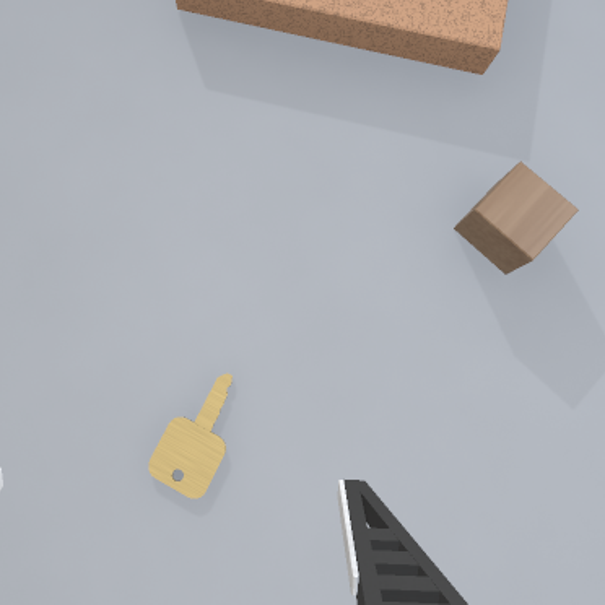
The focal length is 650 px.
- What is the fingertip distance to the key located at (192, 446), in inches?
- Around 2.7 in.
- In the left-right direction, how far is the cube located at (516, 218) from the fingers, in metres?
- 0.108 m right.
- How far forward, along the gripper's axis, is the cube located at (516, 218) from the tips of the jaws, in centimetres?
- Around 8.5 cm.
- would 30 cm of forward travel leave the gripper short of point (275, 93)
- No.
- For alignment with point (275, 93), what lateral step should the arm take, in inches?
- 1.0 in right.
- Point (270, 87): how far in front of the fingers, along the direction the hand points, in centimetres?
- Around 14.0 cm.
